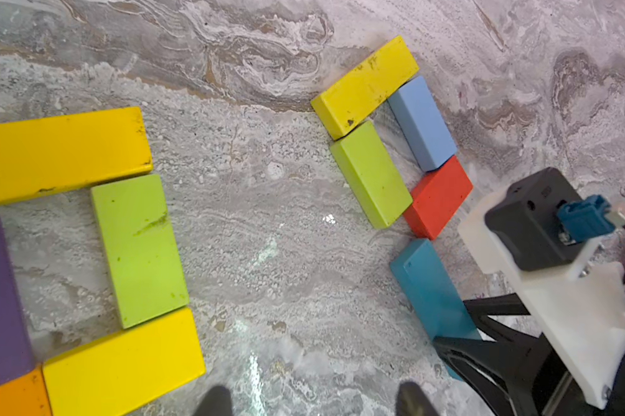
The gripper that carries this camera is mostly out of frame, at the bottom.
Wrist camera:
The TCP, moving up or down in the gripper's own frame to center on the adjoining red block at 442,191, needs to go 6 centimetres down.
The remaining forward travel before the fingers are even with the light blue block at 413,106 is 22 centimetres.
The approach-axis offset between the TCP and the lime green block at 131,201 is 10 centimetres.
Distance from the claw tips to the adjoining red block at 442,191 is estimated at 22 centimetres.
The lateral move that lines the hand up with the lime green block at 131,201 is 8 centimetres to the left.
